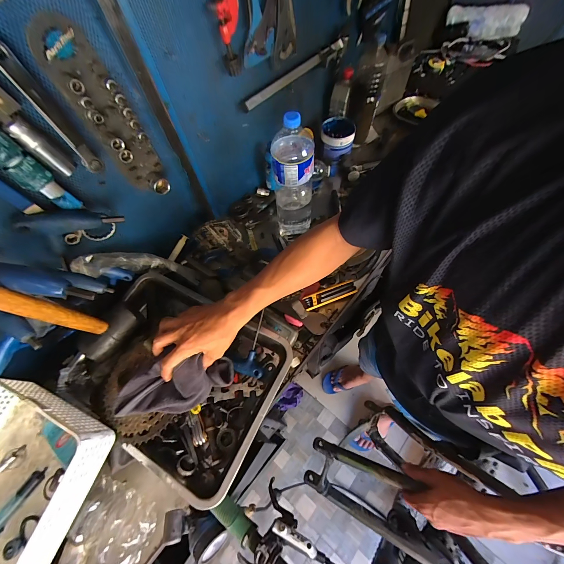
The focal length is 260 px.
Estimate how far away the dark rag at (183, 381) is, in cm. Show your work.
Endpoints: (122, 386), (233, 380)
Physical span ≈ 18.5 cm
Apparent span = √((233 - 122)² + (386 - 380)²) = 111 px
Depth = focal length · physical span / apparent span = 260 · 18.5 / 111 = 43.3 cm
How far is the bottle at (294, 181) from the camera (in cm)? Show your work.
Endpoints: (291, 110), (291, 236)
Physical span ≈ 29.2 cm
Apparent span = 236 - 110 = 126 px
Depth = focal length · physical span / apparent span = 260 · 29.2 / 126 = 60.3 cm
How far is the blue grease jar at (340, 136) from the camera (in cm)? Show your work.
Endpoints: (338, 116), (338, 160)
Physical span ≈ 13.8 cm
Apparent span = 160 - 116 = 44 px
Depth = focal length · physical span / apparent span = 260 · 13.8 / 44 = 81.5 cm
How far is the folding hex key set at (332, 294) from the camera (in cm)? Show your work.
Endpoints: (303, 305), (355, 285)
Physical span ≈ 13.0 cm
Apparent span = √((355 - 303)² + (305 - 285)²) = 56 px
Depth = focal length · physical span / apparent span = 260 · 13.0 / 56 = 60.4 cm
